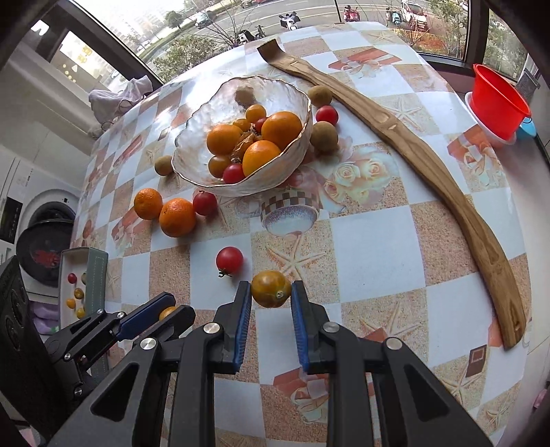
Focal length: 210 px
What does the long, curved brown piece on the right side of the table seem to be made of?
It seems to be made of wood.
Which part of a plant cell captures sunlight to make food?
The chloroplast captures sunlight to make food.
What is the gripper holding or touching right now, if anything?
A small, round, yellowish-brown fruit
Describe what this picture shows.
A robot gripper is working over a table with a patterned tile-like cover, where small round fruits lie in and around a clear bowl near a long curved piece of wood and a window.
Pick the nearer of the spot at (284, 131) and the greenish-orange tomato located at (271, 289).
The greenish-orange tomato located at (271, 289)
